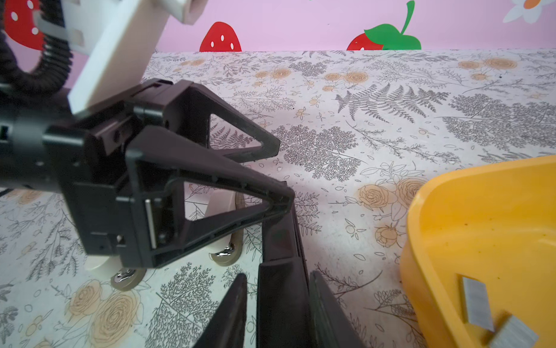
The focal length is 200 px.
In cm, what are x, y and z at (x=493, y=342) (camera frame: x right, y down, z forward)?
(12.8, 9.3, 12.2)

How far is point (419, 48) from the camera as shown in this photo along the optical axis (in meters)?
0.411

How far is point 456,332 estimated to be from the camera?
8.4 cm

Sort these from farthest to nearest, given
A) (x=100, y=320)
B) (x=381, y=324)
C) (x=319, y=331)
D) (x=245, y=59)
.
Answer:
1. (x=245, y=59)
2. (x=100, y=320)
3. (x=381, y=324)
4. (x=319, y=331)

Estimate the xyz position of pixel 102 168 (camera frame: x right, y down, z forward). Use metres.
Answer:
(-0.075, -0.002, 0.086)

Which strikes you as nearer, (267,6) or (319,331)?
(319,331)

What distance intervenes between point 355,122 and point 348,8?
0.293 m

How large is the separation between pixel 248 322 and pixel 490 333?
0.511 feet

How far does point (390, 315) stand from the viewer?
0.143 metres

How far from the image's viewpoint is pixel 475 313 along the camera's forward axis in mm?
130

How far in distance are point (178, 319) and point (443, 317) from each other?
17.4 cm

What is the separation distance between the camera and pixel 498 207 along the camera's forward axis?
0.149 m

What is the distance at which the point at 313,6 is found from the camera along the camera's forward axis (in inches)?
17.06

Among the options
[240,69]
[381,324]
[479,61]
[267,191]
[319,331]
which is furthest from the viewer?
[240,69]

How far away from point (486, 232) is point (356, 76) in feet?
0.933

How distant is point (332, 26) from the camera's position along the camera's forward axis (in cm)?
44.6

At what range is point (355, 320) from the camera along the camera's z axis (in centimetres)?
14.4

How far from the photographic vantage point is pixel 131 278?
18.0cm

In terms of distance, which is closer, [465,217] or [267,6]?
[465,217]

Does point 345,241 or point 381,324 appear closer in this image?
point 381,324

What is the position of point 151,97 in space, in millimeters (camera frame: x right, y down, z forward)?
(-71, -40, 112)

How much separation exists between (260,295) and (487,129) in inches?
11.94

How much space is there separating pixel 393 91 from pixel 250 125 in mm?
265
